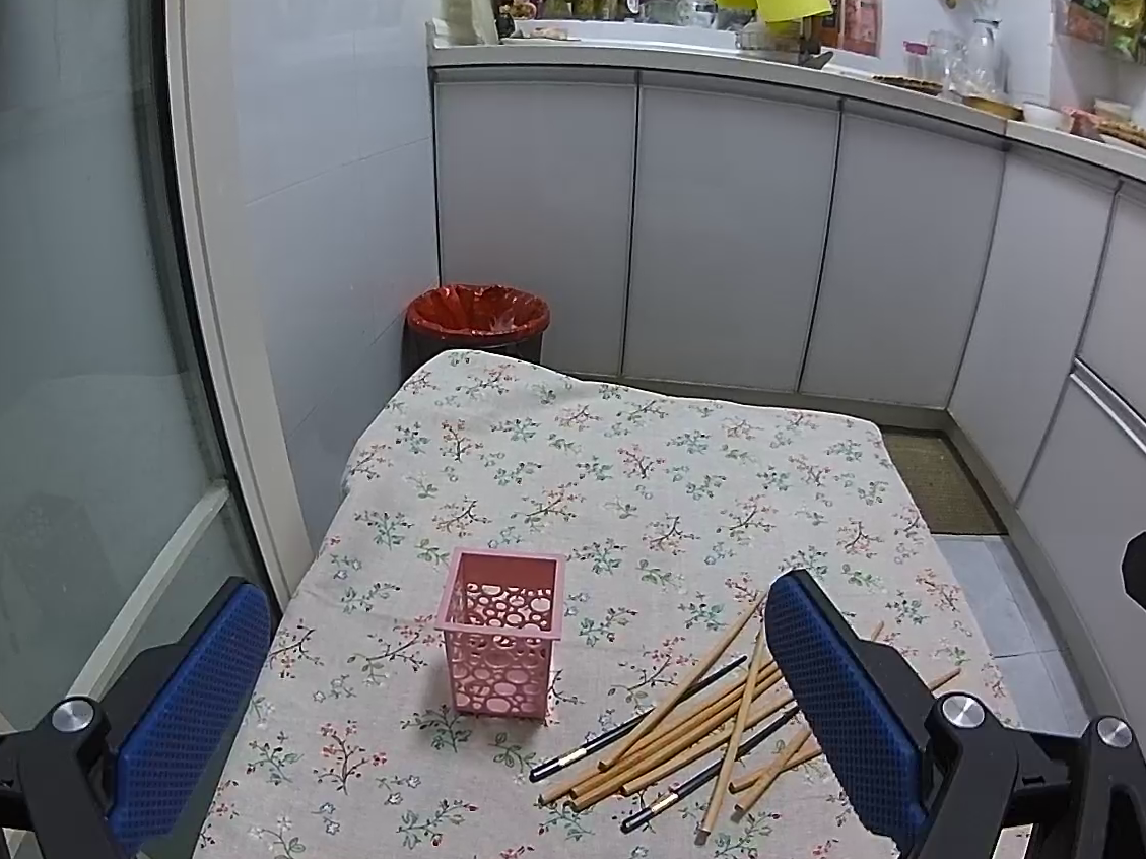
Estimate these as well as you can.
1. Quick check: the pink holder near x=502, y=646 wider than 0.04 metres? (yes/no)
Yes.
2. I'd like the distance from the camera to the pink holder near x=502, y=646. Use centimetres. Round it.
37
